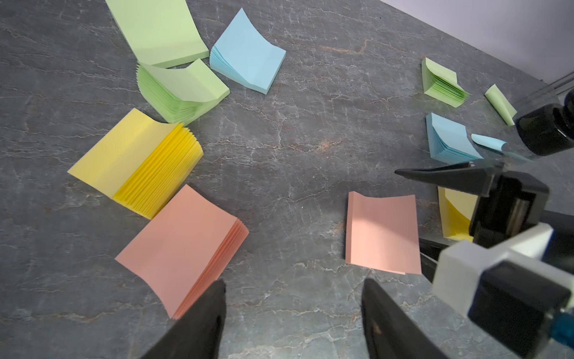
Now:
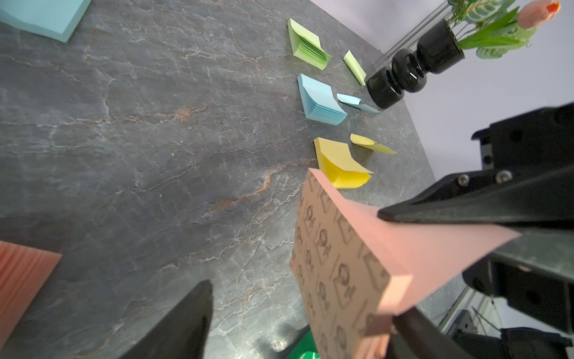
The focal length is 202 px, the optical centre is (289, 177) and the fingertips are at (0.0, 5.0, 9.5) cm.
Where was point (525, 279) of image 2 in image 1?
out of view
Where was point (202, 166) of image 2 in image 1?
[332, 190]
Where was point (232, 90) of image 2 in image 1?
[363, 127]
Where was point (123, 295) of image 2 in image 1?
[272, 274]
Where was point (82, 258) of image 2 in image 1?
[256, 239]
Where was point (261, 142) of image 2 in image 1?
[382, 176]
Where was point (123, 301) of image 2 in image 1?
[272, 278]
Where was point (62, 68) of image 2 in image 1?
[261, 111]
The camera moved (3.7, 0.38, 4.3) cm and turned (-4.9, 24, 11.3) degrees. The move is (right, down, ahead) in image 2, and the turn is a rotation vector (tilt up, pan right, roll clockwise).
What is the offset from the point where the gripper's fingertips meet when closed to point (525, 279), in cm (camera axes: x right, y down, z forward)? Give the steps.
In image 1: out of view, so can't triangulate
Depth by eye ~ 10.2 cm
Right of the camera ~ 12.0 cm
Down from the camera ~ 4.9 cm
From the fingertips = (right, down, depth) - fingertips = (12.0, 4.9, 10.2) - (0.0, 5.0, 9.5) = (12.0, -0.1, 0.7) cm
Between the fingers? no
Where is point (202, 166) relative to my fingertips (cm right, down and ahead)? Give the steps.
In image 1: (332, 190)
Lens distortion: small
With the camera's turn undone = (332, 190) rotated by (4.9, -24, -11.3) degrees = (247, 172)
Shift in x = 247 - 202 = 45 px
Pixels from centre = 247 - 289 = -42 px
Depth = (focal length * move right - pixels from centre * move ahead) / shift = (202 * 3.7 - (-42) * 4.3) / 45 = (747.4 - (-180.6)) / 45 = 928 / 45 = 20.6 cm
Right of the camera = (x - centre x) * depth / focal length = (202 - 289) * 20.6 / 202 = -8.9 cm
Down from the camera = (y - centre y) * depth / focal length = (166 - 177) * 20.6 / 202 = -1.1 cm
From the fingertips = (right, down, depth) - fingertips = (-8.9, -1.1, 20.6) - (0.0, 5.0, 9.5) = (-8.9, -6.1, 11.1) cm
Between the fingers? no
